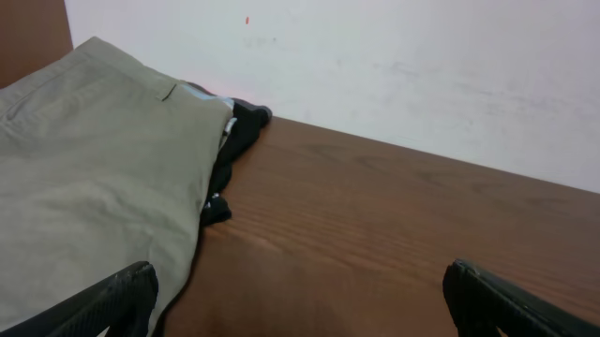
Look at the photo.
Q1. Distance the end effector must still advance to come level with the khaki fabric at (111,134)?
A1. About 263 millimetres.

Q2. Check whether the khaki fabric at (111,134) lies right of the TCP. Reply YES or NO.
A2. NO

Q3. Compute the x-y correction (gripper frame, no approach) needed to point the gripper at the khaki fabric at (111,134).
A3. 224 millimetres to the left, 46 millimetres down.

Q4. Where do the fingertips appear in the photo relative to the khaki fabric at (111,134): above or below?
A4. Below.

